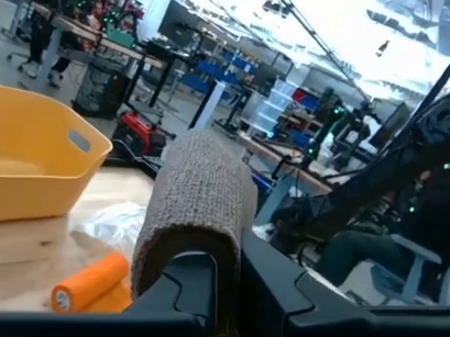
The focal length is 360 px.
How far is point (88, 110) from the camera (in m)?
3.986
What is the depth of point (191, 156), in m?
0.117
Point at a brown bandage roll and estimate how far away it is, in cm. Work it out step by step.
Location: (200, 212)
Edge pixels: (137, 242), (238, 253)
Apparent span = sqrt((238 - 137)**2 + (253 - 242)**2) = 102 px
Real span ~ 2.6 cm
Distance = focal length * real span / apparent span = 360 * 2.6 / 102 = 9.2 cm
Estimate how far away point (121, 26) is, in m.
3.845
